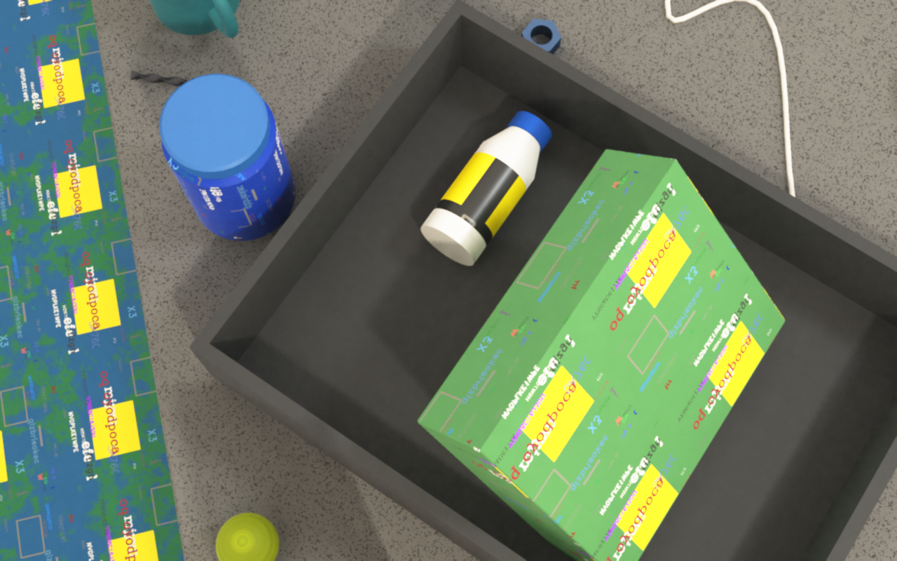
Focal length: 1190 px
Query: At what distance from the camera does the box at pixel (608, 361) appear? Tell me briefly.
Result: About 68.5 cm.
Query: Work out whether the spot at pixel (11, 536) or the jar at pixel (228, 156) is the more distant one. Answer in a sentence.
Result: The spot at pixel (11, 536) is the farther one.
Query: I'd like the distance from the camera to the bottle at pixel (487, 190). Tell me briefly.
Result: Close to 80.8 cm.
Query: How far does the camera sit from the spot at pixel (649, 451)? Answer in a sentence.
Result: It's about 72.3 cm away.
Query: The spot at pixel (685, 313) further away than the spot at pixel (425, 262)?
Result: no
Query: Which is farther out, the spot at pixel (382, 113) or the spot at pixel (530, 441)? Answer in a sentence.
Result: The spot at pixel (382, 113) is further away.
